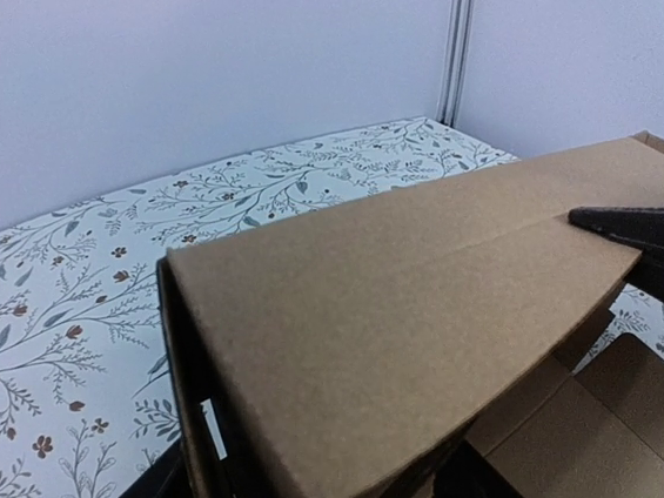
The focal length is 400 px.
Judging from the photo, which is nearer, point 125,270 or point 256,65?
point 125,270

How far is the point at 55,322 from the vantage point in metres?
0.28

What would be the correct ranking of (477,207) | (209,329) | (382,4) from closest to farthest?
(209,329), (477,207), (382,4)

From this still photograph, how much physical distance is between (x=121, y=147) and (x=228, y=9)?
0.724 feet

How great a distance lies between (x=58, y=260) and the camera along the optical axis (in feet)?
1.14

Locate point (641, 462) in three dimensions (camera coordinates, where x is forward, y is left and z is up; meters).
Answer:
(0.200, -0.222, -0.152)

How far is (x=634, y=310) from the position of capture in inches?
13.07

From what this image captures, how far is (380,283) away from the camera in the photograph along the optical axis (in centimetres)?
7.2

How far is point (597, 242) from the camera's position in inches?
3.32

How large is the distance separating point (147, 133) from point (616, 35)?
692mm

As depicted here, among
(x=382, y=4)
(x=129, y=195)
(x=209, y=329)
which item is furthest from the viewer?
(x=382, y=4)

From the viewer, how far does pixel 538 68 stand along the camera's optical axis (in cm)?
58.3

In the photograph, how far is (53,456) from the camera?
0.630 feet

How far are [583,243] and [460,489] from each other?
2.50 inches

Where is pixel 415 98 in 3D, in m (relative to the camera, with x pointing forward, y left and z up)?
(0.717, -0.160, 0.287)

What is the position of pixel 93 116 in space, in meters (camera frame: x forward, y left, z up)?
(0.402, 0.284, 0.158)

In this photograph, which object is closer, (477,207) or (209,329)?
(209,329)

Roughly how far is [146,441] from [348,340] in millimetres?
223

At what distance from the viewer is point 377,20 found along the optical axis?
0.57 m

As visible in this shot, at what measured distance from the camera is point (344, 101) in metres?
0.62

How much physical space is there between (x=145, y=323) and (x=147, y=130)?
0.28 meters

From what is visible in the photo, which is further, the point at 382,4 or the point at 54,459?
the point at 382,4

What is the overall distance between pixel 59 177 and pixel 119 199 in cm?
8.5
